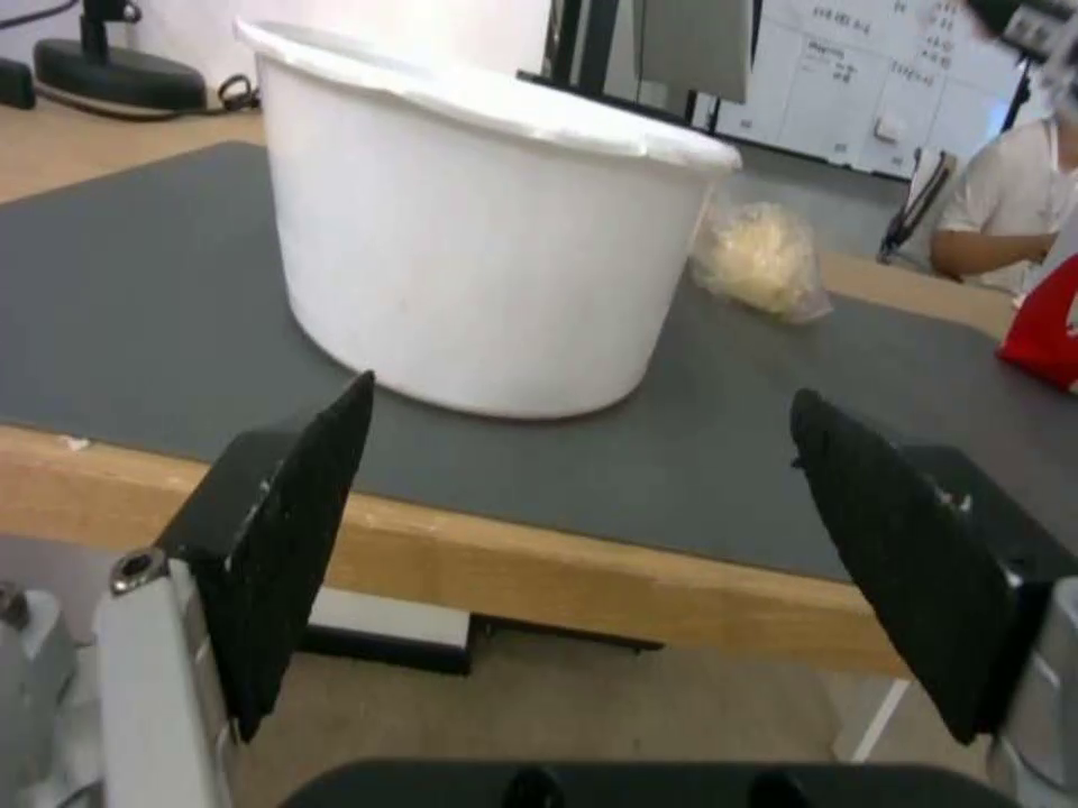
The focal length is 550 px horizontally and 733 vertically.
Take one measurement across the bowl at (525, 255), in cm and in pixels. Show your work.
Physical span ≈ 17.2 cm
Edge pixels: (270, 178), (671, 300)
Span in pixels = √((671 - 270)² + (300 - 178)²) = 419 px
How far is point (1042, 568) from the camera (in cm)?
7.5
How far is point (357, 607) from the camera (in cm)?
108.2
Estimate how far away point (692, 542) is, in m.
0.195
